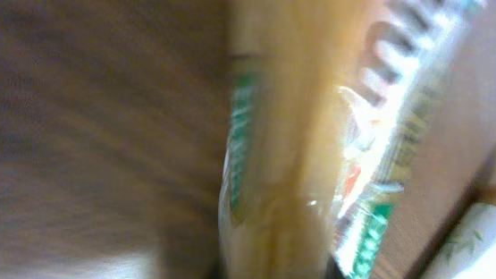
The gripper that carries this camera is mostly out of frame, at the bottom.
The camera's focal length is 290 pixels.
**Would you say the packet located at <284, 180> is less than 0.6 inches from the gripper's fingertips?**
No

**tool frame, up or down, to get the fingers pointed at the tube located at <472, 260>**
Down

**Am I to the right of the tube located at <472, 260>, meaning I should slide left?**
No

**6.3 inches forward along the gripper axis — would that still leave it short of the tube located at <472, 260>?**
No

